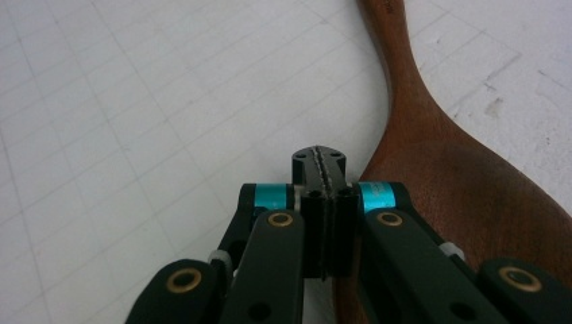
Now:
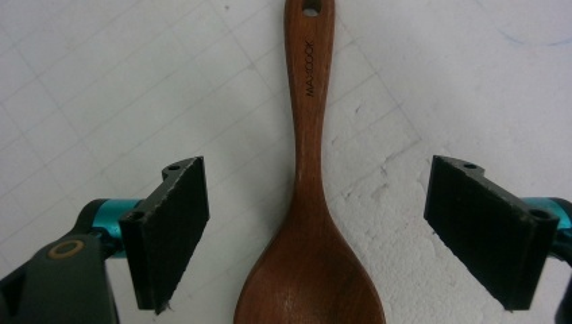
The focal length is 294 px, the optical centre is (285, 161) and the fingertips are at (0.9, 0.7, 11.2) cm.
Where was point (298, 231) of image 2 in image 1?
[410, 129]
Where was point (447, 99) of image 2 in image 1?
[534, 19]
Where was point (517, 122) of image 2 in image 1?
out of view
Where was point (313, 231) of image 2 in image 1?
[430, 127]
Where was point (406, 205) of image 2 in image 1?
[537, 118]
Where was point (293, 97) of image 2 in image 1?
[373, 22]
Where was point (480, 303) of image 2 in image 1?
out of view
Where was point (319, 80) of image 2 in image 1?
[397, 2]
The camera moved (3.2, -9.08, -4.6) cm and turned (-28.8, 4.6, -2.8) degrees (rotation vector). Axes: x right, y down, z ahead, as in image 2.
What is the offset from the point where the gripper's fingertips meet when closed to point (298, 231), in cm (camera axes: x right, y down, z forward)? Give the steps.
Same point in image 1: (410, 129)
Lens distortion: small
With the camera's turn undone = (410, 129) rotated by (28.8, -4.6, 2.8) degrees = (410, -33)
Parallax in y = -33 − 231 = -264 px
Pixels from centre = -33 − 161 = -194 px
Depth = (focal length × move down − pixels from centre × move ahead) / parallax = (294 × (-9.08) − (-194) × (-4.6)) / (-264) = (-2669.52 − 892.4) / (-264) = -3561.92 / (-264) = 13.5 cm
Right of the camera = (x − centre x) × depth / focal length = (298 − 285) × 13.5 / 294 = 0.6 cm
Down from the camera = (y − centre y) × depth / focal length = (231 − 161) × 13.5 / 294 = 3.2 cm
From the fingertips = (right, down, depth) − fingertips = (0.6, 3.2, 13.5) − (0.9, 0.7, 11.2) = (-0.3, 2.5, 2.3) cm
Between the fingers? no
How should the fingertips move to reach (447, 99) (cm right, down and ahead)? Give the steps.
Same point in image 1: (534, 19)
Lens distortion: small
With the camera's turn undone = (534, 19) rotated by (28.8, -4.6, 2.8) degrees = (617, -201)
Parallax in y = -201 − 99 = -300 px
Pixels from centre = -201 − 161 = -362 px
Depth = (focal length × move down − pixels from centre × move ahead) / parallax = (294 × (-9.08) − (-362) × (-4.6)) / (-300) = (-2669.52 − 1665.2) / (-300) = -4334.72 / (-300) = 14.4 cm
Right of the camera = (x − centre x) × depth / focal length = (447 − 285) × 14.4 / 294 = 7.9 cm
Down from the camera = (y − centre y) × depth / focal length = (99 − 161) × 14.4 / 294 = -3.0 cm
From the fingertips = (right, down, depth) − fingertips = (7.9, -3.0, 14.4) − (0.9, 0.7, 11.2) = (7.0, -3.7, 3.2) cm
Between the fingers? no
